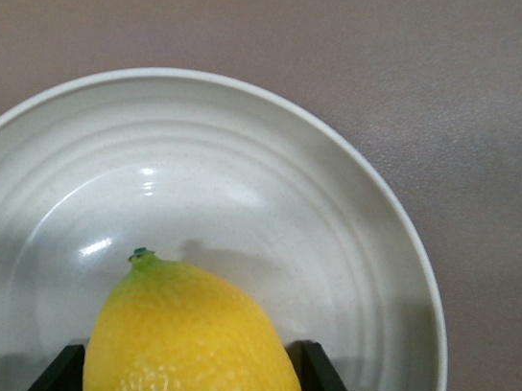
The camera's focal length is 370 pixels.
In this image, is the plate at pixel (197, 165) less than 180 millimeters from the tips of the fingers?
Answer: Yep.
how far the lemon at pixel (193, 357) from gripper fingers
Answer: My estimate: 73 millimeters.
